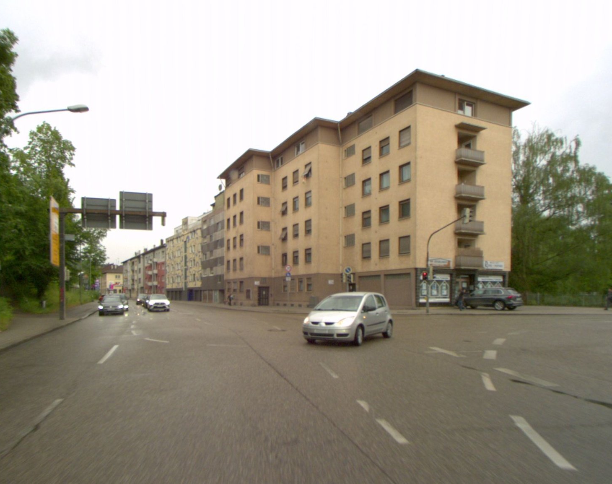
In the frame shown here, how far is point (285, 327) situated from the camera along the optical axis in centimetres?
1736

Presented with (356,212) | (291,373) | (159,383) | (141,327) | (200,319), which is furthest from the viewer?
(356,212)

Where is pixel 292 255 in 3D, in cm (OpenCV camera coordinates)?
(-178, 154, 4204)

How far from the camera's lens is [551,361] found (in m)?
10.1

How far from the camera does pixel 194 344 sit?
36.9ft

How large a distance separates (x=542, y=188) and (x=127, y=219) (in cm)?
4471

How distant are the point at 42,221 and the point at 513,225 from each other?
4706 centimetres

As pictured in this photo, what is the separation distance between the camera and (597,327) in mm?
18779

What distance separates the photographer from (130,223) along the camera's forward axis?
22397mm

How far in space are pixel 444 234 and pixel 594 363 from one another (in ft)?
75.8

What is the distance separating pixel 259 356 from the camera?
9.45 m

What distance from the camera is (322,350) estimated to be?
10894 millimetres

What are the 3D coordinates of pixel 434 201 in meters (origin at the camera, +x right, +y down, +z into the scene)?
(9.60, -2.94, 32.45)

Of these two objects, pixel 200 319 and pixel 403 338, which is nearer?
pixel 403 338

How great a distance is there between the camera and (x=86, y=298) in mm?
50137

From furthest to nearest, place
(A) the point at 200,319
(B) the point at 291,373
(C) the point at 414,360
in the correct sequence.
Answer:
(A) the point at 200,319 → (C) the point at 414,360 → (B) the point at 291,373

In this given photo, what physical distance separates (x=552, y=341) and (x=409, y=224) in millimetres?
18338

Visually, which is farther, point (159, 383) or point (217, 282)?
point (217, 282)

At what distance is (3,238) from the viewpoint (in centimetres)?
1867

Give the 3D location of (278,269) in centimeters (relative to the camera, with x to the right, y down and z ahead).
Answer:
(-343, 318, 4448)

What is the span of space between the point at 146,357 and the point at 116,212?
15358 mm

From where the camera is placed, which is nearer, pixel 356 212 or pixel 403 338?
pixel 403 338

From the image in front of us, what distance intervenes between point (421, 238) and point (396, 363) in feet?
75.9
